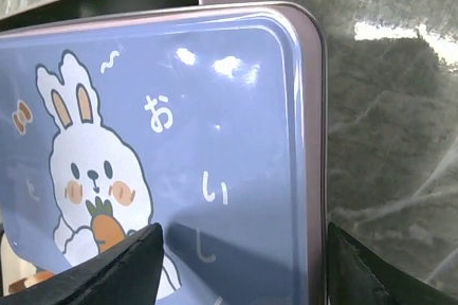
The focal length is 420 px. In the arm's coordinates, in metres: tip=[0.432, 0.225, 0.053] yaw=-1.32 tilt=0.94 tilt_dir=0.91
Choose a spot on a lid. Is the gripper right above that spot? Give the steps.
Lid: at (120, 125)
Going straight down, the gripper lands at: (241, 235)
Offset right in the image ≈ -0.036 m
Offset up in the image ≈ 0.038 m
Image right, in the arm's axes = (cos(yaw), sin(yaw)) = (cos(-1.32), sin(-1.32)) = (0.248, -0.969)
Image up, in the arm's axes = (-sin(yaw), cos(yaw)) = (0.969, 0.248)
Move = offset right · image right + offset up · image up = -0.036 · (0.248, -0.969) + 0.038 · (0.969, 0.248) = (0.028, 0.044) m
Target = tip + move = (0.432, 0.225) + (0.028, 0.044) = (0.460, 0.269) m
Length of the move = √(0.028² + 0.044²) = 0.052 m
Lined up (within 0.02 m)? 0.052 ≥ 0.02, so no
